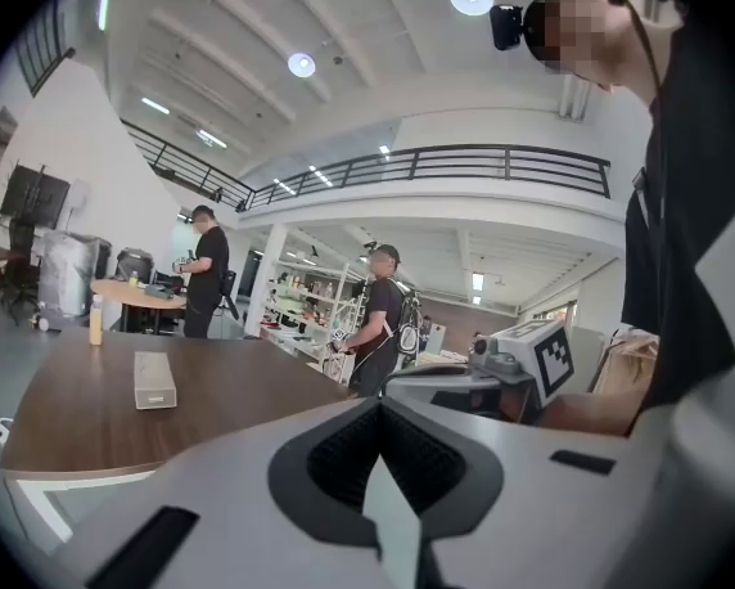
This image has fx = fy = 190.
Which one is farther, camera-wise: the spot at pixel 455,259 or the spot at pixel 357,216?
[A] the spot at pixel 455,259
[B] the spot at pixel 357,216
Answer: [A] the spot at pixel 455,259
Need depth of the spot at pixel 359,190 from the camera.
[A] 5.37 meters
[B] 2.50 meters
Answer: [B] 2.50 meters
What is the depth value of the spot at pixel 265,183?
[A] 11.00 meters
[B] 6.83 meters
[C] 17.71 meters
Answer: [B] 6.83 meters
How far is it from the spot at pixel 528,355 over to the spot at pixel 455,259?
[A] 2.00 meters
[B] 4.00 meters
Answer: [B] 4.00 meters
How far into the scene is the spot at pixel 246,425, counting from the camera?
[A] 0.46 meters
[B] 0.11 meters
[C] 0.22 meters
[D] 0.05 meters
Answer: [A] 0.46 meters
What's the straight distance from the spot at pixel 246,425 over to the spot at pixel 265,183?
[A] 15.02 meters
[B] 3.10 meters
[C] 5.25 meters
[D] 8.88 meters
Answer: [D] 8.88 meters
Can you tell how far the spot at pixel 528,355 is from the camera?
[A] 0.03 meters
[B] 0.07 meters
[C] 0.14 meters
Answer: [C] 0.14 meters
